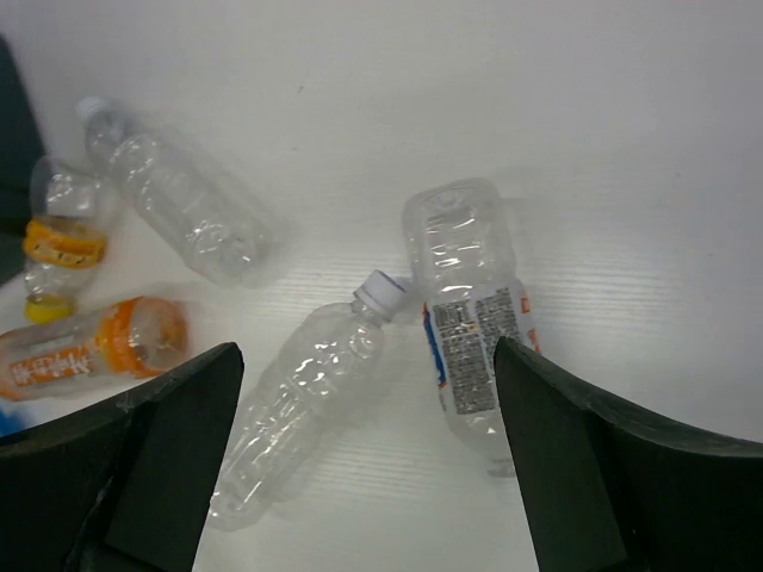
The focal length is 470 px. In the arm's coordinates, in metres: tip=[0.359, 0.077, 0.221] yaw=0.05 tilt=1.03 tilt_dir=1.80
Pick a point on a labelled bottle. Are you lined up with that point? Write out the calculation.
Labelled bottle: at (471, 321)
Spot straight below the gripper: (440, 350)
Gap right in the picture ≈ 0.019 m
Gap up in the picture ≈ 0.016 m
Picture right, in the arm's axes = (cos(yaw), sin(yaw)) = (cos(0.05), sin(0.05)) = (0.999, 0.050)
Picture up, in the arm's axes = (-sin(yaw), cos(yaw)) = (-0.050, 0.999)
Move = gap right × picture right + gap up × picture up = 0.019 × (0.999, 0.050) + 0.016 × (-0.050, 0.999) = (0.018, 0.017) m
Target = tip + move = (0.359, 0.077) + (0.018, 0.017) = (0.377, 0.094) m
Length of the move = √(0.018² + 0.017²) = 0.025 m
Lined up (within 0.02 m)? 0.025 ≥ 0.02, so no
